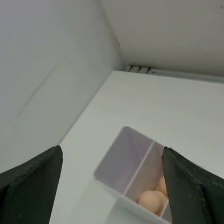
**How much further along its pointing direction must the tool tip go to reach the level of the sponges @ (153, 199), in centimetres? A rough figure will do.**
About 4 cm

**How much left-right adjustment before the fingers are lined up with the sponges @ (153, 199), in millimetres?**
Right by 52 mm

